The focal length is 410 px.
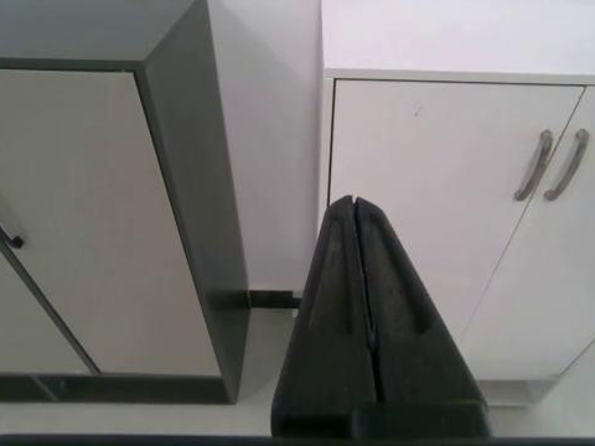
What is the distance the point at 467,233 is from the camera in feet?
1.51

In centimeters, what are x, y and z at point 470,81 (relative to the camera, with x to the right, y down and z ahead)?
(14.3, -11.8, 33.5)

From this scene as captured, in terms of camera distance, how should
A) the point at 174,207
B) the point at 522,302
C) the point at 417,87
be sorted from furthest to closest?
the point at 522,302, the point at 174,207, the point at 417,87

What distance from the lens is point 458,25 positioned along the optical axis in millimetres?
438

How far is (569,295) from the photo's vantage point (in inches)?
21.00

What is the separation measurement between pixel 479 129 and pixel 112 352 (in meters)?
0.64

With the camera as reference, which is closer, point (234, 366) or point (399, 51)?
point (399, 51)

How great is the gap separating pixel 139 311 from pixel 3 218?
0.20 metres

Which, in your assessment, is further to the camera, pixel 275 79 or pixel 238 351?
pixel 238 351

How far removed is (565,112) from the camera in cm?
35.4

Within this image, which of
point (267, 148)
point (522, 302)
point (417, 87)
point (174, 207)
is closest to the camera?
point (417, 87)

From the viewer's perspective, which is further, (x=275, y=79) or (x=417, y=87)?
(x=275, y=79)

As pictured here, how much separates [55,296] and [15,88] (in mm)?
316

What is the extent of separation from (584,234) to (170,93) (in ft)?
1.56

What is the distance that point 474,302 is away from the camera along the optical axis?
0.56 meters

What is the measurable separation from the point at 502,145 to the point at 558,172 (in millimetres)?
75

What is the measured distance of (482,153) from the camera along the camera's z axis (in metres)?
0.39

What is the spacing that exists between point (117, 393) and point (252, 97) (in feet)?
2.02

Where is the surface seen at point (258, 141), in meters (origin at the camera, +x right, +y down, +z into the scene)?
(-0.065, -0.133, 0.681)

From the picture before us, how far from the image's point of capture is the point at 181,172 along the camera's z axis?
451 mm

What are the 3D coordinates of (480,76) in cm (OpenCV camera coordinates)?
(15.0, -12.1, 33.3)

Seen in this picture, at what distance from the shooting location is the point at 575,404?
81.0 cm

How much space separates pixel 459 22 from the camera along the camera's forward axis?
448mm
